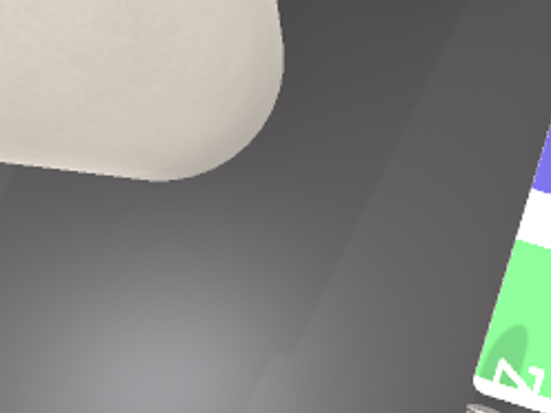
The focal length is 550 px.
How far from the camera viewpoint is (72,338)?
13.5 cm

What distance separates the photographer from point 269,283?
12.8 cm

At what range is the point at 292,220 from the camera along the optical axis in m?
0.13

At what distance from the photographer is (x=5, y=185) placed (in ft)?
0.47

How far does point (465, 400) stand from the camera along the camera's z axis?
0.379 feet

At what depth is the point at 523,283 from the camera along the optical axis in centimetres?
11.5

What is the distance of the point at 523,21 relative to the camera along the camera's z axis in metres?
0.12
